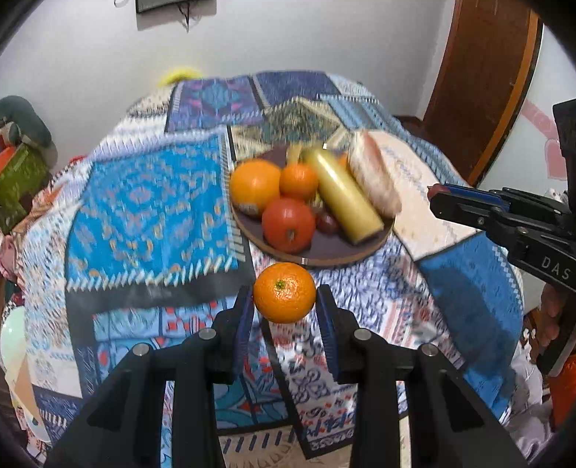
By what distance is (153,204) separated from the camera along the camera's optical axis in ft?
0.796

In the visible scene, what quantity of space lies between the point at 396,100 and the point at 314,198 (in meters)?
2.001

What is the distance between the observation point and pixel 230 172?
29.3 centimetres

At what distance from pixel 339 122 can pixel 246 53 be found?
987 mm

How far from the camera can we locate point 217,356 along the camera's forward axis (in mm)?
69

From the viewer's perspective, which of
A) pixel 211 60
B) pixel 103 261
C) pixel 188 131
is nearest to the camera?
pixel 103 261

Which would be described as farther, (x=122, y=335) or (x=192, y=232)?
(x=192, y=232)

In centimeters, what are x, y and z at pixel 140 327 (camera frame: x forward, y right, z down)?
(15.9, -13.2, 8.4)

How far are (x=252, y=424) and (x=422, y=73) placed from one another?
2367 mm

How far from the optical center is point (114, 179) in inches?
9.95

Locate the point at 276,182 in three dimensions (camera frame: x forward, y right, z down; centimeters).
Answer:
(22.3, -1.1, -5.1)

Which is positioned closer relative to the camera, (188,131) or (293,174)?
(293,174)

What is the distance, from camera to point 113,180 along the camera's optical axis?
250 millimetres

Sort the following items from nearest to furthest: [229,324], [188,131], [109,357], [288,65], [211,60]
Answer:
[229,324] < [109,357] < [188,131] < [211,60] < [288,65]

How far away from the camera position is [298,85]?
1.531 ft

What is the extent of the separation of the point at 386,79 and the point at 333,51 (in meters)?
0.577

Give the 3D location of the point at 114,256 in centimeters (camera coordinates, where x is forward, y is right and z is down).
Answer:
(18.9, -18.4, 2.4)

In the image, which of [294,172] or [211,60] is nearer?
[294,172]

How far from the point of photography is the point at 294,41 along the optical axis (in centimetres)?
96.4

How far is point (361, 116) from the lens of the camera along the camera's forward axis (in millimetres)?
449

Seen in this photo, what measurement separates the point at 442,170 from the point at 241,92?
1.567ft

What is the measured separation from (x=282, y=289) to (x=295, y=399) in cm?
10.5

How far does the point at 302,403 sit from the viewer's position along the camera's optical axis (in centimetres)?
13.8
